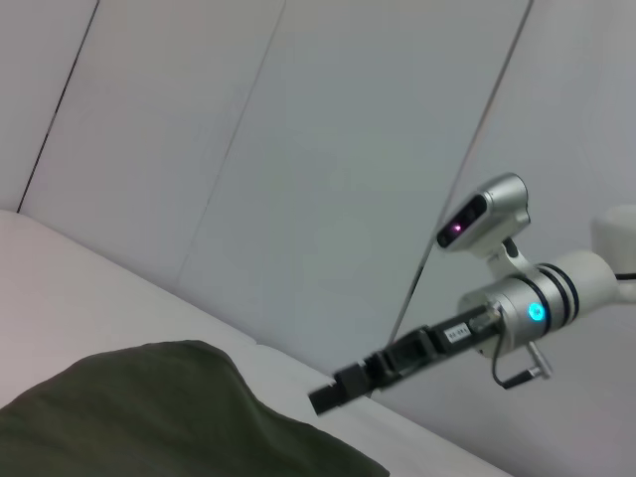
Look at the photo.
the depth at pixel (x=64, y=64)? (in cm) Format: JSON
Answer:
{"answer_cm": 115.2}
Is pixel (x=204, y=234) set back farther from the camera than pixel (x=560, y=121)? Format: JSON
Answer:
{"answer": true}
For this photo, is pixel (x=197, y=53) or pixel (x=547, y=179) closer to the camera? Format: JSON
Answer:
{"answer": "pixel (x=547, y=179)"}
What is the true 3D distance from pixel (x=197, y=53) to pixel (x=300, y=371)? (in cm) Format: JSON
Answer:
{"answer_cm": 58.9}
Find the depth of pixel (x=387, y=233). (in cm) Format: JSON
Answer:
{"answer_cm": 90.2}
Please tell me the depth of pixel (x=300, y=371) as seen from the camera. (in cm) Format: JSON
Answer:
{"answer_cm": 86.4}
